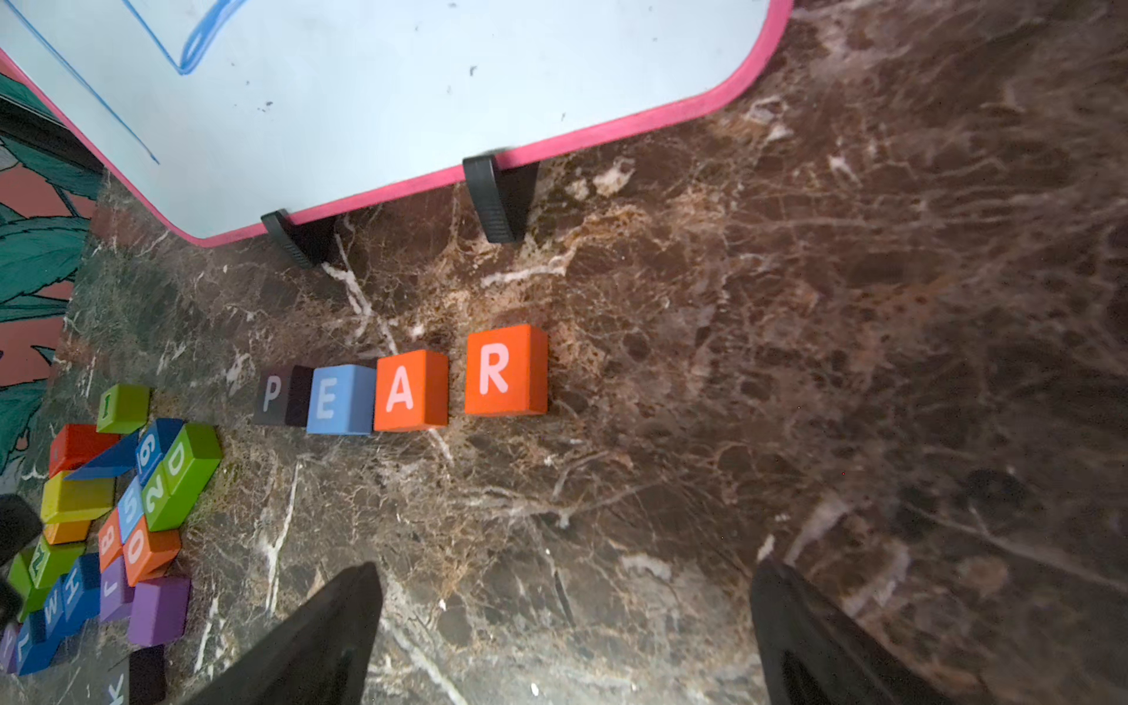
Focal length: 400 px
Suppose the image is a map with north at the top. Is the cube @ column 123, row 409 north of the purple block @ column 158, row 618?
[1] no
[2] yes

[2]

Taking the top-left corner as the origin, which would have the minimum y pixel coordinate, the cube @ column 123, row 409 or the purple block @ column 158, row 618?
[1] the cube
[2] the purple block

[1]

